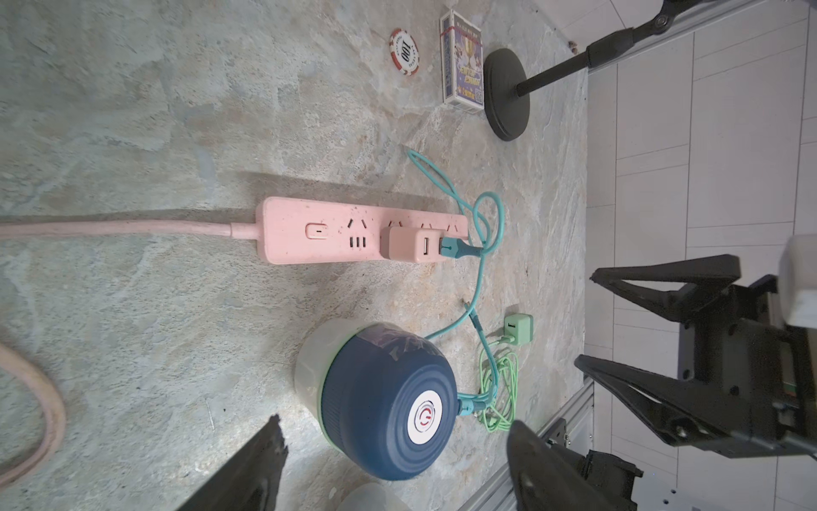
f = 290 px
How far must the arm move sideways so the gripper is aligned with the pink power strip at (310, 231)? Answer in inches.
2.4 in to the left, more or less.
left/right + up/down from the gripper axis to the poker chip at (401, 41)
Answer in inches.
The gripper should go 0.2 in to the right and 5.9 in up.
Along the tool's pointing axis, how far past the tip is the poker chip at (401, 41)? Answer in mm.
Close to 292 mm.
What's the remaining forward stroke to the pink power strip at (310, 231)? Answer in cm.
I'd say 13.3 cm.
